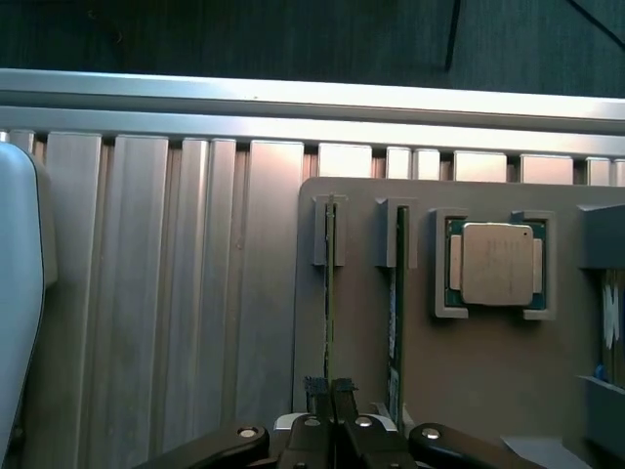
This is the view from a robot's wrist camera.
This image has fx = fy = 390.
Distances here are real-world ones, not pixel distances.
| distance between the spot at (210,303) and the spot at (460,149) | 17.1 centimeters |
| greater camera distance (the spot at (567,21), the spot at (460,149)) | the spot at (567,21) |
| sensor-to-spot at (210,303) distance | 22.0 centimeters |
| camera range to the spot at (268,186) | 22.3 centimeters |
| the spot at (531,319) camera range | 20.0 centimeters |
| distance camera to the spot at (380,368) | 20.8 centimeters |
